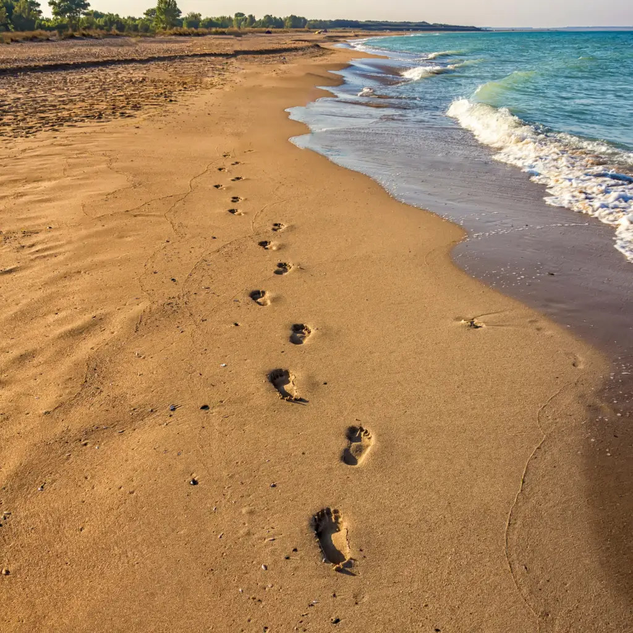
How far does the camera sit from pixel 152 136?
9.02 metres

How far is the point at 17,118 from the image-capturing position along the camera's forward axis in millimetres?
9852

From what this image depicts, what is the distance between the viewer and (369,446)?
109 inches

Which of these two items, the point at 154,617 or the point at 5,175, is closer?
the point at 154,617

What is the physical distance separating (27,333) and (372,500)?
2.77 metres

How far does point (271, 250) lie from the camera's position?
16.2 ft

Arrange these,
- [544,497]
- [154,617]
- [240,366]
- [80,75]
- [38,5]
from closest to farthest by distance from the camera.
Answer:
[154,617], [544,497], [240,366], [80,75], [38,5]

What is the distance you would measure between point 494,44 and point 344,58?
34864mm

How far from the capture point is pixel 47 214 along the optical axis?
17.9 feet

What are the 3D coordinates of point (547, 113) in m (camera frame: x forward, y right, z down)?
(12.62, 6.11, -5.37)

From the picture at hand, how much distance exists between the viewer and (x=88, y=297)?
4.00 metres

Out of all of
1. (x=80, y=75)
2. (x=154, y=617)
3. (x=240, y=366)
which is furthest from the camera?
(x=80, y=75)

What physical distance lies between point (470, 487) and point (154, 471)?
66.0 inches

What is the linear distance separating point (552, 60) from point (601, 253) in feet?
102

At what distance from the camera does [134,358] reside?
10.9 feet

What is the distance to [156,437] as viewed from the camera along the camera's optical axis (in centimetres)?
274

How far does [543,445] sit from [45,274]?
4.20 meters

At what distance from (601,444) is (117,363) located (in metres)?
3.11

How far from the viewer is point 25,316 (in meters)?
3.69

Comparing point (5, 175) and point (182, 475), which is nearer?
point (182, 475)

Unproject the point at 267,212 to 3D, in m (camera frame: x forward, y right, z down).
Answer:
(5.84, -0.60, -1.28)

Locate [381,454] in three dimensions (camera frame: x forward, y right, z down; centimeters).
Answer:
(269, 37, 78)

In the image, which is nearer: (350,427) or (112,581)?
(112,581)
